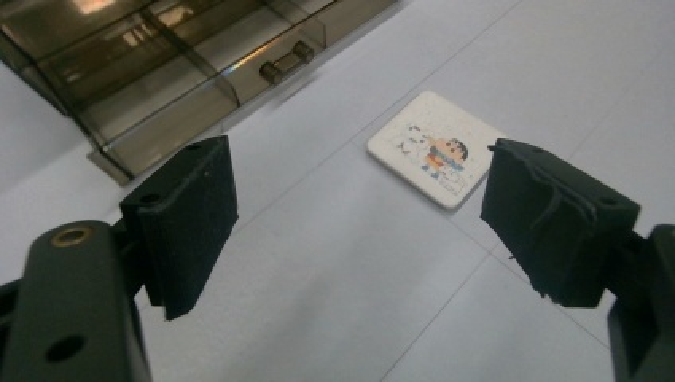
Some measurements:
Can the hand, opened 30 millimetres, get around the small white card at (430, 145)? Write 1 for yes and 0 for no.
0
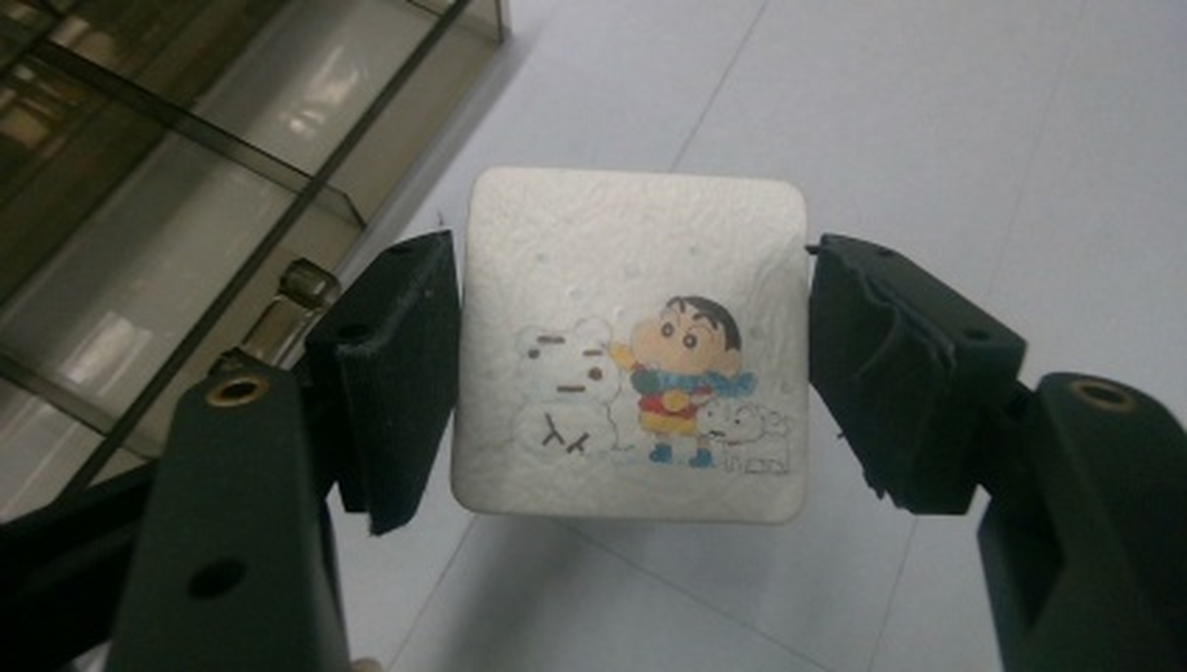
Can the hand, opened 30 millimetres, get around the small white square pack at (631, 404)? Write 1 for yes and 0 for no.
0
